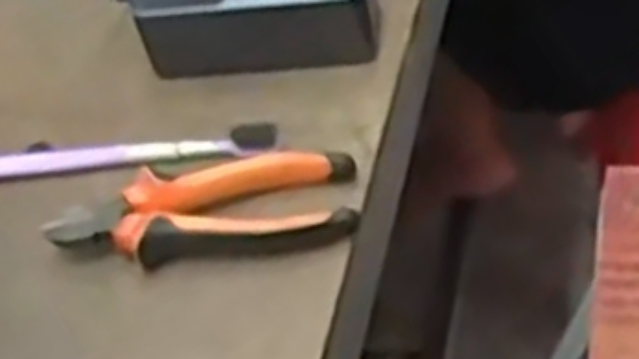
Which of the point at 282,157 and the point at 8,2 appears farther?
the point at 8,2

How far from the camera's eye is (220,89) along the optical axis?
2.108 feet

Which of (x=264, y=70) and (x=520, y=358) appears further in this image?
(x=520, y=358)

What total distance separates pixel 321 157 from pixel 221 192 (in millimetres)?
53

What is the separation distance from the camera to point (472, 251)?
4.147 ft

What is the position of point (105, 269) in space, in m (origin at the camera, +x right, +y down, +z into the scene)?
(-0.104, 0.044, 0.563)

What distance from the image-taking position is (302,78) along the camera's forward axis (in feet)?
2.082

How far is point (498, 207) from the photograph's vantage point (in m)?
1.276

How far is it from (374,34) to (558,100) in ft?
1.677

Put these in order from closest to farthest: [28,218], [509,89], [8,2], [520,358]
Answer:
1. [28,218]
2. [8,2]
3. [509,89]
4. [520,358]

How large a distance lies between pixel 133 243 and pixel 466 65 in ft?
2.108

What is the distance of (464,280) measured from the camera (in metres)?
1.256

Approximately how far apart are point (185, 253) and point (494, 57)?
24.40 inches

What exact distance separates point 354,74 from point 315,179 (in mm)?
87

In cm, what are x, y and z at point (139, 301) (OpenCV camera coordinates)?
(-8.6, 5.8, 54.9)

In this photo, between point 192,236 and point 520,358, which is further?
point 520,358

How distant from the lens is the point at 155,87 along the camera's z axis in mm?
652

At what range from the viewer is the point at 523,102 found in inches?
44.63

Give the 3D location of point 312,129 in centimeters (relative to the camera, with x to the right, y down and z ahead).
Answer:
(-0.4, -2.7, 60.9)

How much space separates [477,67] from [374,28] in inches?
19.32

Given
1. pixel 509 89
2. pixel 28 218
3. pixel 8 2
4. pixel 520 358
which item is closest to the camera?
pixel 28 218

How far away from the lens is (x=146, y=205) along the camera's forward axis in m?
0.560

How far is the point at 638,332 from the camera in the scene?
0.533 meters
